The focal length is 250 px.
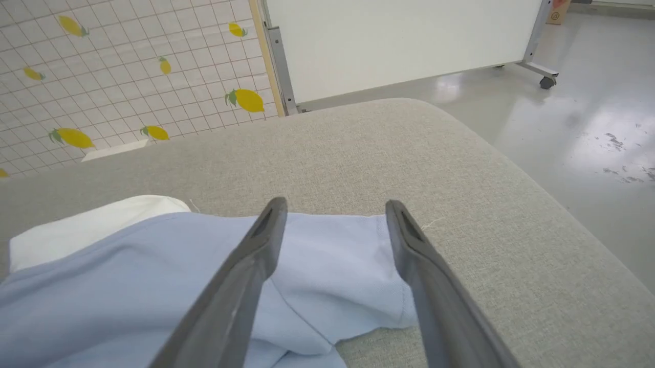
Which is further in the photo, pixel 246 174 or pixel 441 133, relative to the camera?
pixel 441 133

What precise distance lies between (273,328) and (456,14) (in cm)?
125.6

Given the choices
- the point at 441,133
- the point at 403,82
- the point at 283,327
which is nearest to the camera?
the point at 283,327

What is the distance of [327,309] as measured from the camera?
0.565 ft

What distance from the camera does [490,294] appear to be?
0.609 ft

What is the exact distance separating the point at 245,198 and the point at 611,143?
1.195m

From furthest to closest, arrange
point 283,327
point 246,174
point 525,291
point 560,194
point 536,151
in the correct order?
point 536,151, point 560,194, point 246,174, point 525,291, point 283,327

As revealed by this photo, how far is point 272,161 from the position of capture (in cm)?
31.9

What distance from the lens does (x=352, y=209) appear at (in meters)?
0.248

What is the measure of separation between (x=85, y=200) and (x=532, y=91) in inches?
60.95

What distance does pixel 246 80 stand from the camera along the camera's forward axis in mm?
812

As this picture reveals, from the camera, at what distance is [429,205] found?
0.812ft

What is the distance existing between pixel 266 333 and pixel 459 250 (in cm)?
16.4

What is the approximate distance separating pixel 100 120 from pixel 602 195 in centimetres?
152.4

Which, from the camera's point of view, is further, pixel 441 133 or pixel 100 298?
pixel 441 133

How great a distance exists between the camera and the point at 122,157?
0.375m

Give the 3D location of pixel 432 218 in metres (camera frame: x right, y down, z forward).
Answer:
(0.097, 0.034, 0.236)

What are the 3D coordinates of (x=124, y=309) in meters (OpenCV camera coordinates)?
(-0.141, 0.088, 0.169)

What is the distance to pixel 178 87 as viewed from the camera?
781 millimetres

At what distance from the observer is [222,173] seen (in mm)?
309

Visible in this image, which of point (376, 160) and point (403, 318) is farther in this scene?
point (376, 160)

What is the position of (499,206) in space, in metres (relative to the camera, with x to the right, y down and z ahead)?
(0.169, 0.024, 0.247)

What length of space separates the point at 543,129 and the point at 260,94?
40.74 inches
